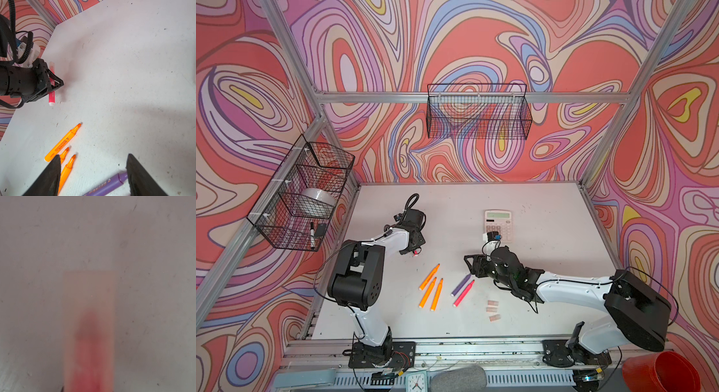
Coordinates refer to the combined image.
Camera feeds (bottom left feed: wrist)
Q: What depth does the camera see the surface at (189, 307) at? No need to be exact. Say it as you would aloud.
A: One hundred sixteen millimetres
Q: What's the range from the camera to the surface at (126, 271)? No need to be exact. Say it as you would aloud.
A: One hundred twelve millimetres
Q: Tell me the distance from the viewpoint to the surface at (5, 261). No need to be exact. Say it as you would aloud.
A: One hundred three millimetres
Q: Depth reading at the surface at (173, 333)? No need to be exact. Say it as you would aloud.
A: One hundred fifteen millimetres
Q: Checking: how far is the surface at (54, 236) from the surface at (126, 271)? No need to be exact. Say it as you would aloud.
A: Forty-five millimetres
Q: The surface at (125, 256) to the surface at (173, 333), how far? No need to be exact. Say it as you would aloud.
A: Fifty millimetres
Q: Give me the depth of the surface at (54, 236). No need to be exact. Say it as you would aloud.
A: One hundred six millimetres
